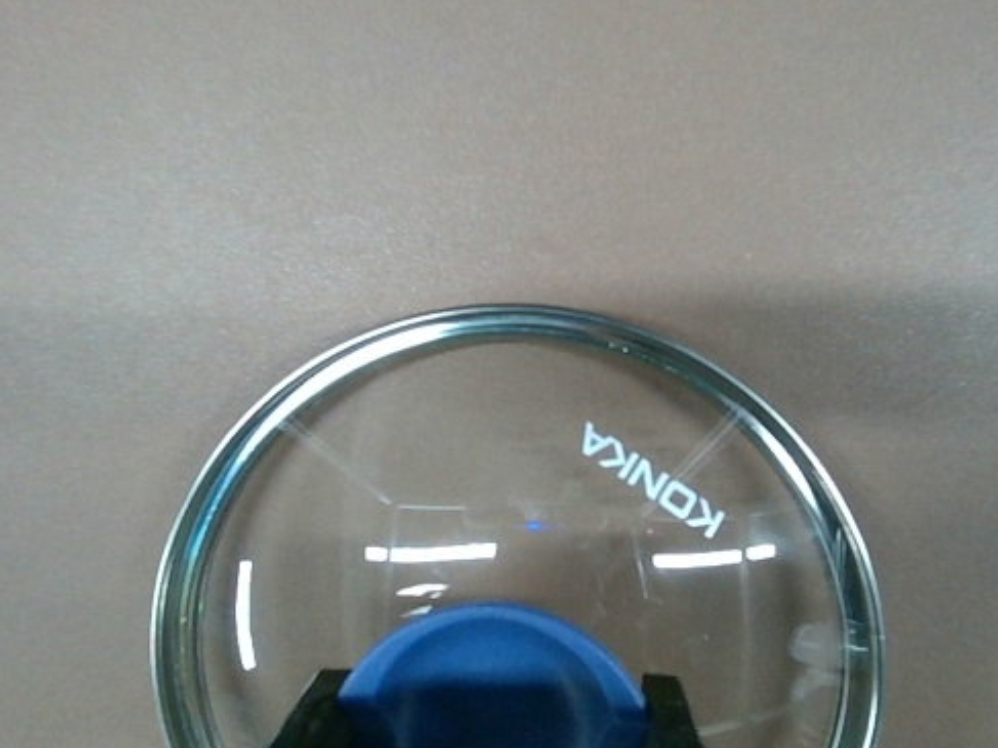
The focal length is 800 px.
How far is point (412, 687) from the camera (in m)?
0.146
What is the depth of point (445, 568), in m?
0.196
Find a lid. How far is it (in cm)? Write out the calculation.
Pixel: (552, 460)
Edge pixels: (174, 524), (872, 574)
Size in pixels = sqrt((872 - 174)**2 + (574 - 524)**2) = 700 px
True size ~ 16.9 cm
Depth = focal length * true size / size in pixels = 800 * 16.9 / 700 = 19.3 cm
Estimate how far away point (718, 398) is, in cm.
18.7
